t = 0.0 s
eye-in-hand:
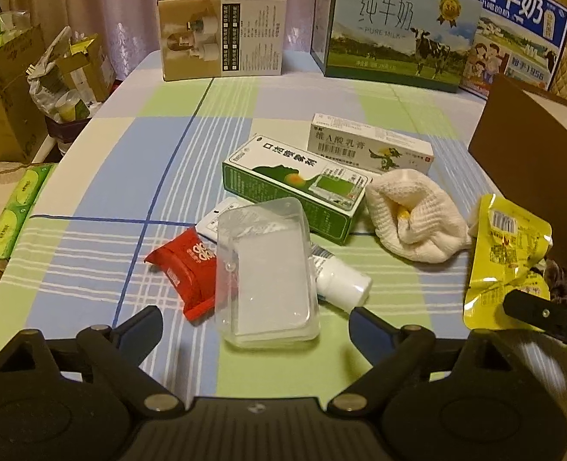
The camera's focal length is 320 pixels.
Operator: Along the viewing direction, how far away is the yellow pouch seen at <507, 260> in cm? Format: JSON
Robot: {"answer_cm": 20.7}
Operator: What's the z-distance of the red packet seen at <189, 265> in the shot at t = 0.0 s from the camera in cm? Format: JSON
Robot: {"answer_cm": 20.0}
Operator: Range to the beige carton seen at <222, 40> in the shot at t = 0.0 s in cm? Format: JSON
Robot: {"answer_cm": 39.5}
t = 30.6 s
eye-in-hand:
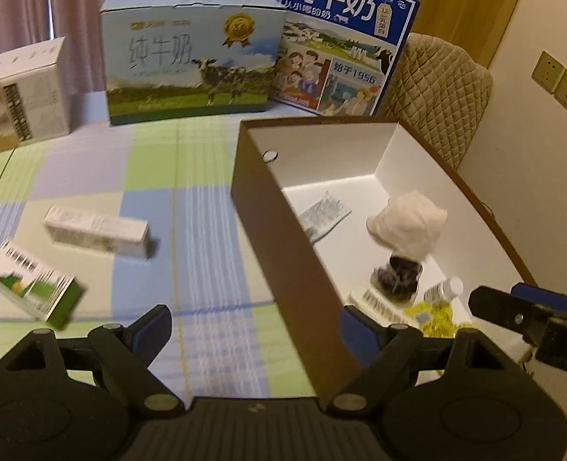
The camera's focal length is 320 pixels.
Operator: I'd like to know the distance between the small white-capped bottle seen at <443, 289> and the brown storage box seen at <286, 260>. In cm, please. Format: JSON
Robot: {"answer_cm": 20.1}
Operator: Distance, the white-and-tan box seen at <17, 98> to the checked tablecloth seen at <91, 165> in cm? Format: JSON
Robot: {"answer_cm": 16.8}
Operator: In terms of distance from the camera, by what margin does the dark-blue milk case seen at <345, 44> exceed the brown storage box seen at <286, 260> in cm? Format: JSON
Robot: {"answer_cm": 18.6}
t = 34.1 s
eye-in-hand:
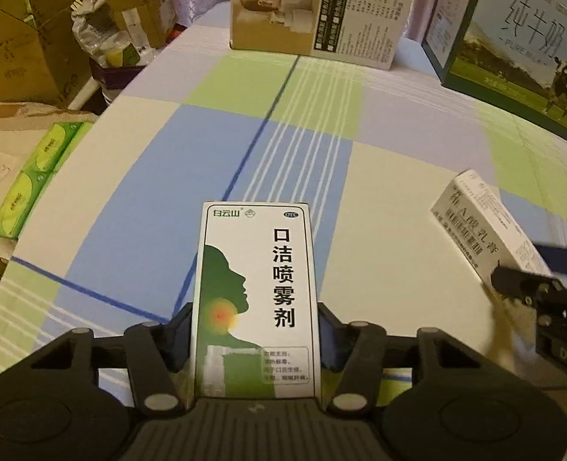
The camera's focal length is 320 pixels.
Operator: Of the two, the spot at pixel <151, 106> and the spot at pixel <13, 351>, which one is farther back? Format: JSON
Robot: {"answer": "spot at pixel <151, 106>"}
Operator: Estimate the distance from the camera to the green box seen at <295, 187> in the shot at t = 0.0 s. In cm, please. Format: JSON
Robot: {"answer_cm": 24.3}
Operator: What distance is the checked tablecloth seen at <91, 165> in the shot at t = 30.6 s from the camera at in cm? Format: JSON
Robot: {"answer_cm": 39.4}
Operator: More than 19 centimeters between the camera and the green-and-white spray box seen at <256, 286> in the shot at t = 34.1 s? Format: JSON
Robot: {"answer": false}
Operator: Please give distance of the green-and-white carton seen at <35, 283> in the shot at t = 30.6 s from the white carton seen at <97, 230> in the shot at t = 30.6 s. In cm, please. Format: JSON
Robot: {"answer_cm": 8.8}
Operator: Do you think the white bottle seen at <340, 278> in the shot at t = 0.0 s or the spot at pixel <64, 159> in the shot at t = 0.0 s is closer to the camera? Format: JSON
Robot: {"answer": "white bottle seen at <340, 278> in the shot at t = 0.0 s"}
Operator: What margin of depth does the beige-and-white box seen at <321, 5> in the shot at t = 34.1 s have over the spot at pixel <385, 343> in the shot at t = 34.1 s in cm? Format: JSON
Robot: {"answer_cm": 16.9}
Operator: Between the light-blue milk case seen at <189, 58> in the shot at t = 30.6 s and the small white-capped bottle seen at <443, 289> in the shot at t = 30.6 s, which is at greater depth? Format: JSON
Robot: {"answer": "light-blue milk case"}
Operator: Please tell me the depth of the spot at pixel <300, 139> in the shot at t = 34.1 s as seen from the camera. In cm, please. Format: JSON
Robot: {"answer_cm": 24.1}
